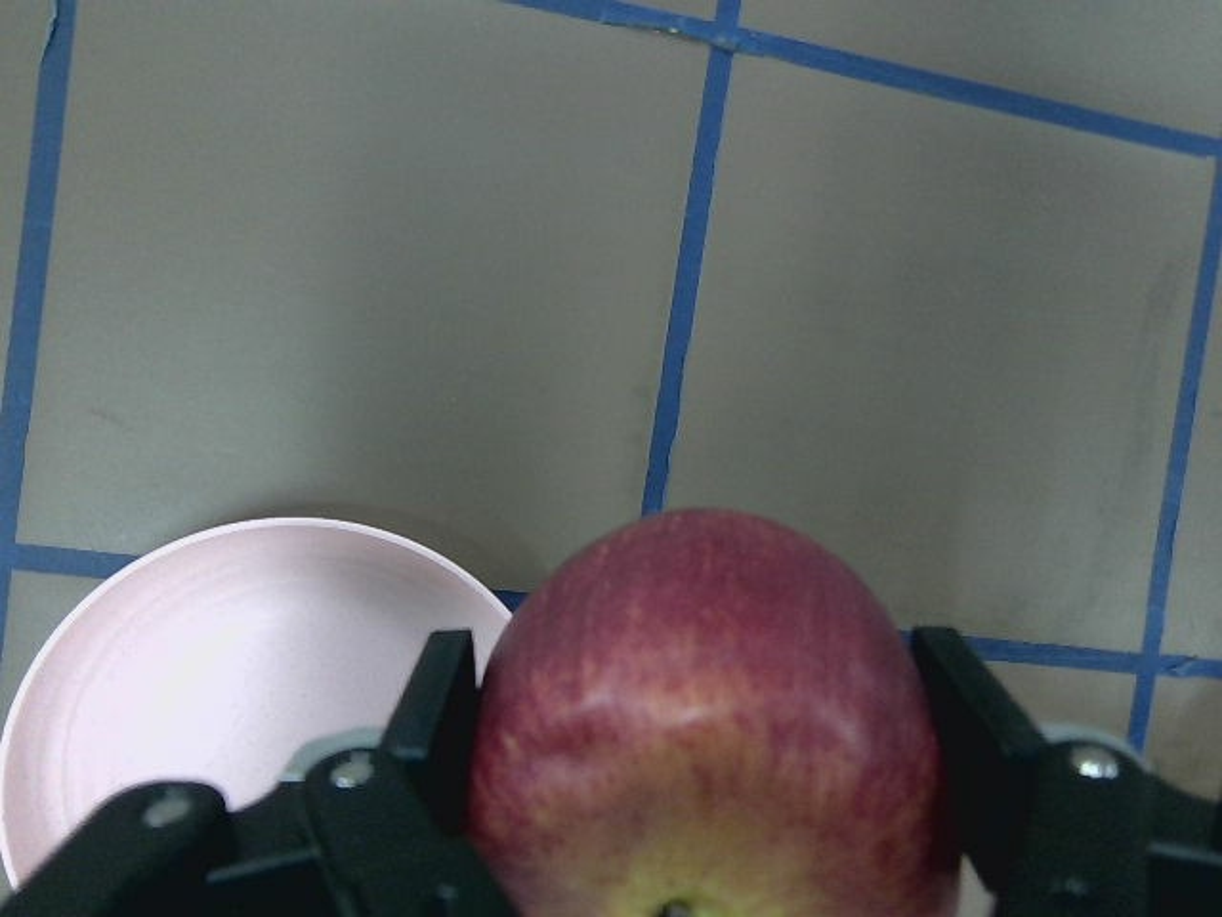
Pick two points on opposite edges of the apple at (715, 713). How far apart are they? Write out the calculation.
True size ≈ 6.5 cm
Endpoints: (480, 713), (927, 713)
Apparent size = 927 − 480 = 447 px
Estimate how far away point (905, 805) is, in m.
0.119
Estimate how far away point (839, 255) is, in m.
0.375
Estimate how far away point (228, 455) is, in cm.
33.9
